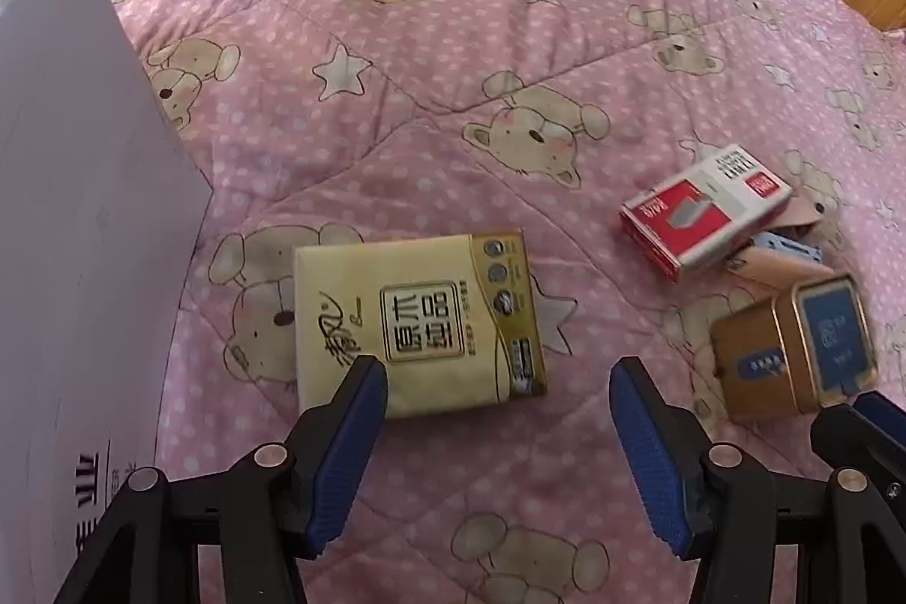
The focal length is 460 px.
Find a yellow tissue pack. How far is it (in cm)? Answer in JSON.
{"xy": [445, 311], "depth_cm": 13.2}
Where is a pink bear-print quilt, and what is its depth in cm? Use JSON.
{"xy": [403, 9], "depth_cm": 20.8}
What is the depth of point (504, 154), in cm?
18.6
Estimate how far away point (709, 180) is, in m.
0.177
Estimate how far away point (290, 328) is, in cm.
14.3
